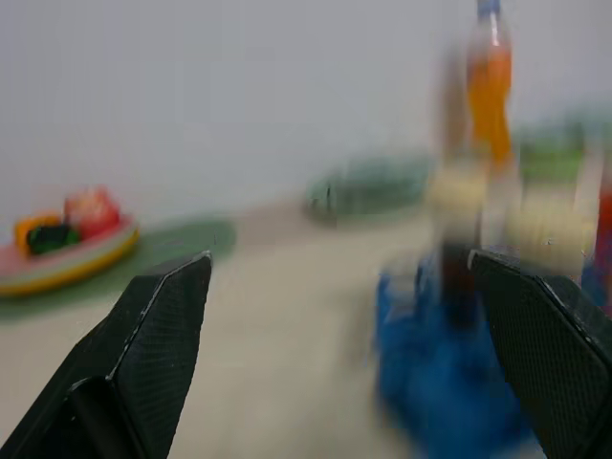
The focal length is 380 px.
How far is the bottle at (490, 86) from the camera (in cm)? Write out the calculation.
True size ≈ 5.9 cm
Endpoints: (468, 86), (510, 86)
Apparent size = 510 - 468 = 42 px
Distance from the camera = focal length * true size / apparent size = 380 * 5.9 / 42 = 53.4 cm
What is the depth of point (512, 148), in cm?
66.9
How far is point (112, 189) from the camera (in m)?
0.561
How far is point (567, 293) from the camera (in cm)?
6.9
